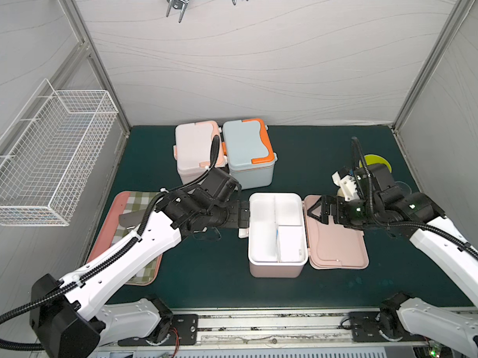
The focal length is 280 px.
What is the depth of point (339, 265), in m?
0.77
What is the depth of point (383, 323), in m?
0.68
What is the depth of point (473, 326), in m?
0.50
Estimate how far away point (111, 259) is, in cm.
43.2
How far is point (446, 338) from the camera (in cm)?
53.5
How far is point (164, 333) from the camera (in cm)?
67.2
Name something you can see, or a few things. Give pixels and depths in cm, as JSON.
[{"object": "blue box orange handle", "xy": [253, 158], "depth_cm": 93.3}, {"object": "aluminium base rail", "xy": [177, 328], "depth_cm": 75.0}]
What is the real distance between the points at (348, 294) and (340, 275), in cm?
5.3
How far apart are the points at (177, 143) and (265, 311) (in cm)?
59.0
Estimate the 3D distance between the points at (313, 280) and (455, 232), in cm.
45.4
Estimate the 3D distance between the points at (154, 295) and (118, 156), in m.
0.69
